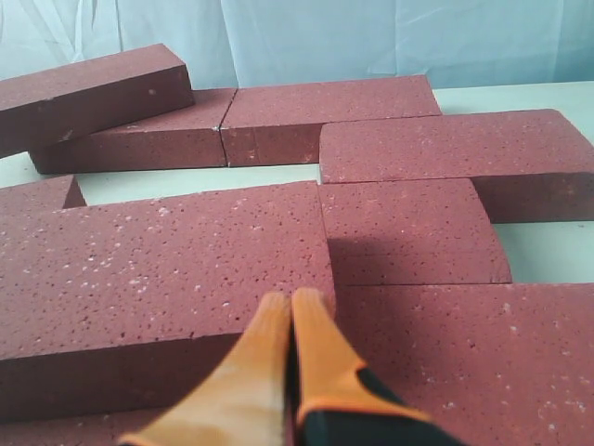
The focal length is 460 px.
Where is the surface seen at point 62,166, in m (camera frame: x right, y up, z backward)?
(-0.273, 0.043, -0.541)

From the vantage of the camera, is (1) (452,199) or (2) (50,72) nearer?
(1) (452,199)

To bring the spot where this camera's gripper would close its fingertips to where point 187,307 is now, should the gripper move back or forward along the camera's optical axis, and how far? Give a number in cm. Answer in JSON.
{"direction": "forward", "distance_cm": 10.3}

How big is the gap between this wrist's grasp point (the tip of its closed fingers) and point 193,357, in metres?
0.114

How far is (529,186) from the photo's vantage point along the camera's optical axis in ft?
1.252

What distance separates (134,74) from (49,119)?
3.92 inches

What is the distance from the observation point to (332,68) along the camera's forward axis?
0.697 m

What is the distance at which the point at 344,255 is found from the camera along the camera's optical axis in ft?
1.037

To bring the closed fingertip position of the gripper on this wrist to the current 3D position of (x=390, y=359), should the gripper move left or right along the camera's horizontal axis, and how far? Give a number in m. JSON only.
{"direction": "right", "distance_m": 0.052}

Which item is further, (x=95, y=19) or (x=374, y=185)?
(x=95, y=19)

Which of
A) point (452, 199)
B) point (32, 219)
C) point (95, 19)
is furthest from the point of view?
point (95, 19)

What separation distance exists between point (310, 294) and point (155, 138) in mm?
438

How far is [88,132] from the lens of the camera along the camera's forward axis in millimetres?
505

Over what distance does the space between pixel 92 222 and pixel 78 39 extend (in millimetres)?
543

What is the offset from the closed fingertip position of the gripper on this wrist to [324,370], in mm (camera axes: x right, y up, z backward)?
(6, 3, 40)

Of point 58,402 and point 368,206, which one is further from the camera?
point 368,206

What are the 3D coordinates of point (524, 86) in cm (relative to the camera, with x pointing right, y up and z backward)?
(31.3, 15.9, -62.9)

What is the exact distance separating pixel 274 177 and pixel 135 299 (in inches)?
11.31

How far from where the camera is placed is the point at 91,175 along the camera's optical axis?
0.544 meters

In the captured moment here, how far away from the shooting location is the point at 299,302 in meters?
0.108

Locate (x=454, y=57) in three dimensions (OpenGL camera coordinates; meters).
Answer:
(0.232, 0.214, -0.672)

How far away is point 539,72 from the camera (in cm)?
67.2

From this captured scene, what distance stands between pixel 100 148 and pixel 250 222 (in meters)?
0.324

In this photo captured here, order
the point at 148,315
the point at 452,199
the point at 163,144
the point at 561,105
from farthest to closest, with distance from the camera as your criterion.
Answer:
the point at 561,105 → the point at 163,144 → the point at 452,199 → the point at 148,315

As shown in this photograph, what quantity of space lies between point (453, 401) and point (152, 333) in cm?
14.9

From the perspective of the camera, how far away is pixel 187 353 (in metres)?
0.214

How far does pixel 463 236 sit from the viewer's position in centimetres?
32.1
